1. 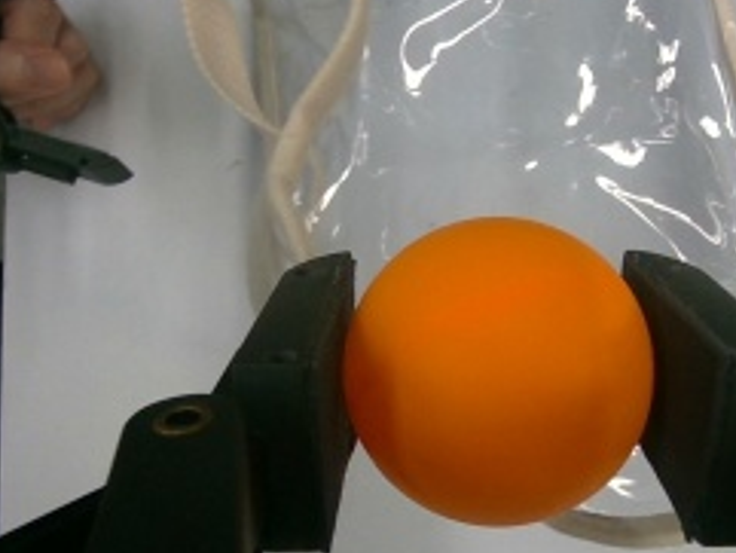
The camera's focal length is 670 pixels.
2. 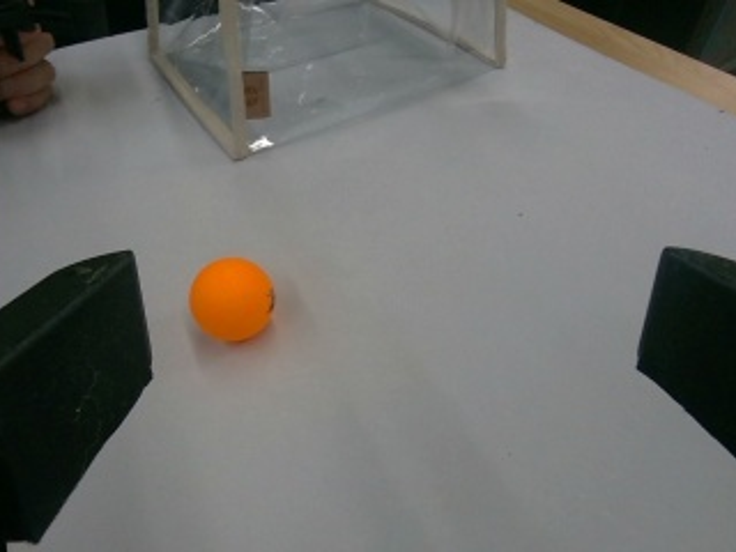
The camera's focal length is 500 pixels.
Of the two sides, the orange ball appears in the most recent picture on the left.
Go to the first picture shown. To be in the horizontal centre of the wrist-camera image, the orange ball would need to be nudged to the left.
